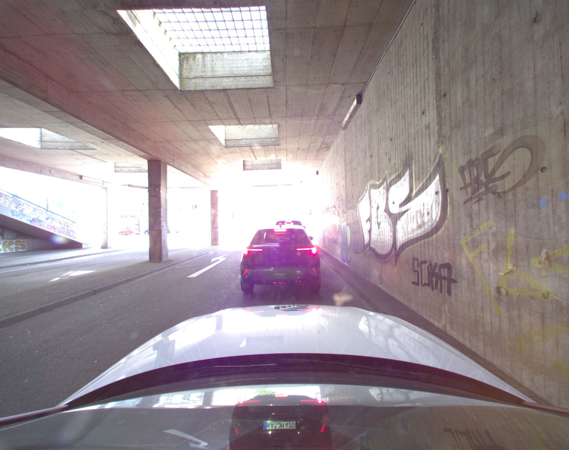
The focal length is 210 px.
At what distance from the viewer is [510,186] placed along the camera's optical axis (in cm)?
195

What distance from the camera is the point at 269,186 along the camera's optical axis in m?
17.8

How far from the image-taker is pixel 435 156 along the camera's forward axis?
2.91 meters

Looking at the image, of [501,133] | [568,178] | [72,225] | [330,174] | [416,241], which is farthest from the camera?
[72,225]

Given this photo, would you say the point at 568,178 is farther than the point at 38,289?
No

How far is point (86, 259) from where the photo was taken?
11124 millimetres

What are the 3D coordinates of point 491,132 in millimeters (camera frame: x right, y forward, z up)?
(2025, 2128, 895)

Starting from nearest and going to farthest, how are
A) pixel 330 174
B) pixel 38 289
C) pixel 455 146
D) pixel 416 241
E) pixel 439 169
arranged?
pixel 455 146, pixel 439 169, pixel 416 241, pixel 38 289, pixel 330 174

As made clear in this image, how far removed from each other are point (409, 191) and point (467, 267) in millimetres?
1504

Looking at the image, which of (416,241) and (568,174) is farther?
(416,241)

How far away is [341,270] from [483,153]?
16.2 ft

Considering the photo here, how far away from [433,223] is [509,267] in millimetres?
1110

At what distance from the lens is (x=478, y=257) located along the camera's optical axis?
2.29 m

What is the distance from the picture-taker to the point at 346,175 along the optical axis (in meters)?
7.16

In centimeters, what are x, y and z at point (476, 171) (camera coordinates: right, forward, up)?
(203, 230, 56)

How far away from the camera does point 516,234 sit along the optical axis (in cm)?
192

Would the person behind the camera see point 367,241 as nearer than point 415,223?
No

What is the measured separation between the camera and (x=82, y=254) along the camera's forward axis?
1287 centimetres

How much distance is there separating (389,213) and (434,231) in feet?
4.53

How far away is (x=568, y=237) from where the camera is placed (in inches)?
61.7

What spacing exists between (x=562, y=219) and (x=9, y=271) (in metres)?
14.4

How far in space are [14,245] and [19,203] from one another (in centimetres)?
330

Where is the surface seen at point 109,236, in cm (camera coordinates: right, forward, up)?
(-1329, 1577, -93)
